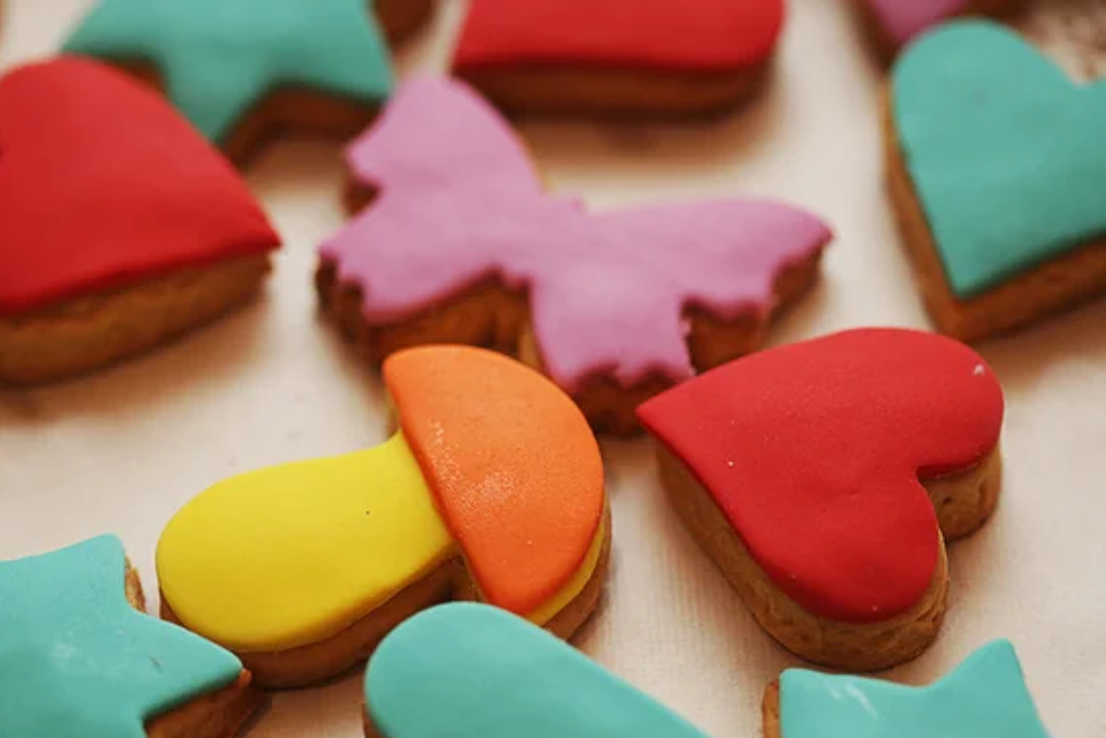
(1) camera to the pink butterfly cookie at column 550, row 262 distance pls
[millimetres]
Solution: 349 millimetres
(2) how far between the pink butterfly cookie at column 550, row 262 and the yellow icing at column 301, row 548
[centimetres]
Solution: 6.5 centimetres
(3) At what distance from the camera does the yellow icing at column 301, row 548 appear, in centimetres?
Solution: 31.9 centimetres
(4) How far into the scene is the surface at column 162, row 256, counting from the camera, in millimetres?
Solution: 351 millimetres
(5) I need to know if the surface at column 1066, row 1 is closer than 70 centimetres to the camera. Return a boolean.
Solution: true
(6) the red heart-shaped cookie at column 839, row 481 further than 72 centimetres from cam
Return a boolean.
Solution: false
